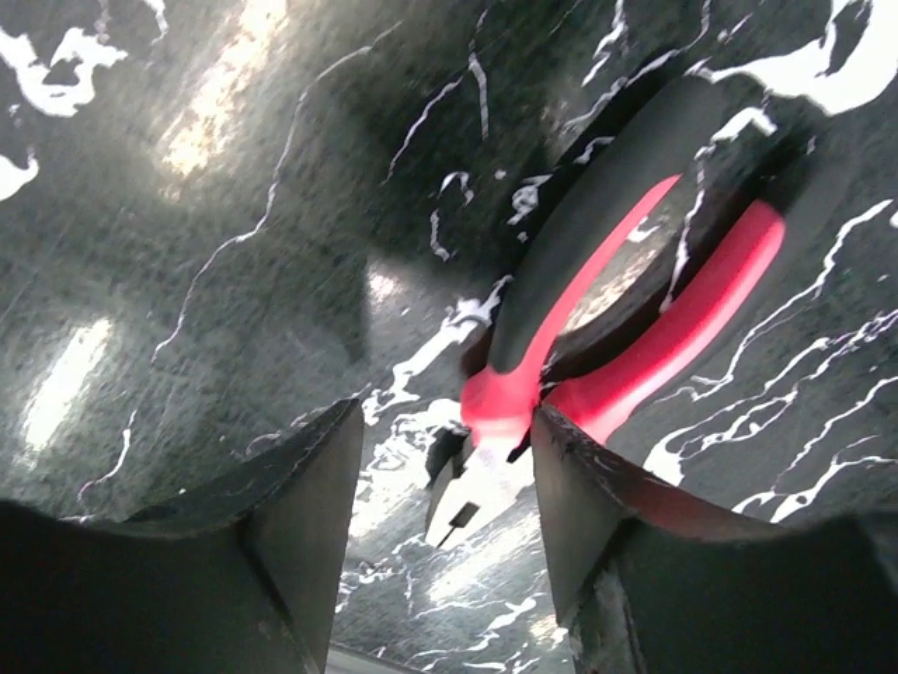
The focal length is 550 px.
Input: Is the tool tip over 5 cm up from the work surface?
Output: no
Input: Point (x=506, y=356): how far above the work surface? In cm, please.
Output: 1.7 cm
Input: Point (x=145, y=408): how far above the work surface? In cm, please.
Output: 0.0 cm
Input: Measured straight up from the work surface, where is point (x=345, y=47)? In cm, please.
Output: 0.0 cm
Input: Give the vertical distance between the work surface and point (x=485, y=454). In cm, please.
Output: 1.7 cm
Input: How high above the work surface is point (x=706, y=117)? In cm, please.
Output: 1.6 cm
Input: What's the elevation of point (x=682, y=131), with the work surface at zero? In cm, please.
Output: 1.7 cm
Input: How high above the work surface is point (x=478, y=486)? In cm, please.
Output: 1.7 cm
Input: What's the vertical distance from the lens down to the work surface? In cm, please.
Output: 12.9 cm
